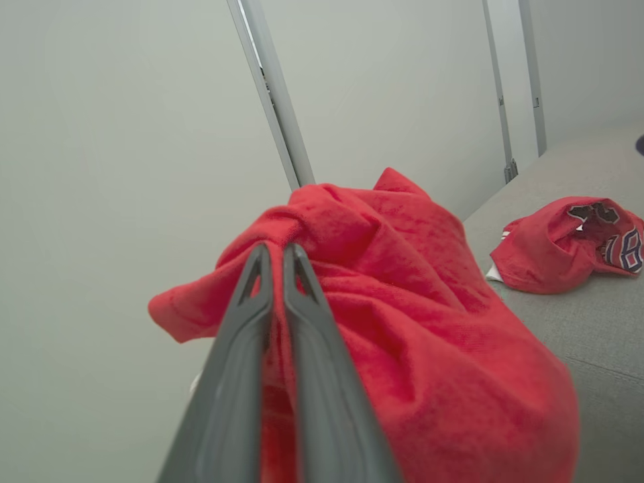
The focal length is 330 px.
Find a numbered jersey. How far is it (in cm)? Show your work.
Pixel: (568, 244)
Edge pixels: (555, 201), (575, 287)
Span in the image = √((575 − 555)² + (287 − 201)²) = 88 px
True span ≈ 11.3 cm
Distance from the camera = focal length × true span / span in the image = 330 × 11.3 / 88 = 42.4 cm
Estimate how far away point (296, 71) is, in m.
0.740
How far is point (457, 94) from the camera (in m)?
1.140
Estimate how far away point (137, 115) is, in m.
0.557
